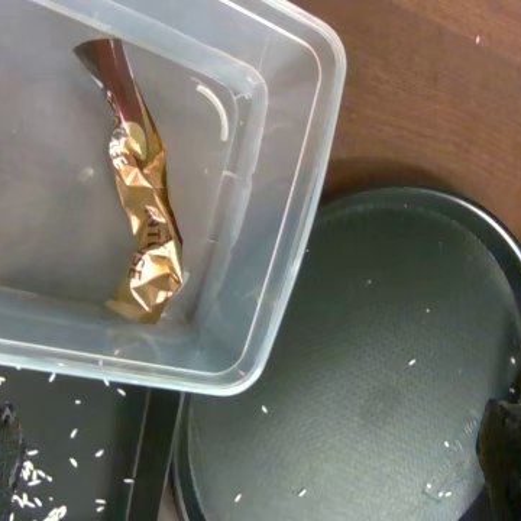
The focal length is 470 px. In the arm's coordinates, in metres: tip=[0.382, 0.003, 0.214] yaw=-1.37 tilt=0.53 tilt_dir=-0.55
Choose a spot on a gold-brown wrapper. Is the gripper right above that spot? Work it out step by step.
Gold-brown wrapper: at (152, 282)
Where the gripper would land: (129, 292)
Gap right in the picture ≈ 0.014 m
Gap up in the picture ≈ 0.006 m
Picture right, in the arm's axes = (cos(yaw), sin(yaw)) = (cos(-1.37), sin(-1.37)) = (0.199, -0.980)
Picture up, in the arm's axes = (-sin(yaw), cos(yaw)) = (0.980, 0.199)
Move = gap right · picture right + gap up · picture up = 0.014 · (0.199, -0.980) + 0.006 · (0.980, 0.199) = (0.009, -0.013) m
Target = tip + move = (0.382, 0.003) + (0.009, -0.013) = (0.391, -0.010) m
Length of the move = √(0.009² + (-0.013)²) = 0.016 m
Lined up (within 0.02 m)? 0.016 < 0.02, so yes
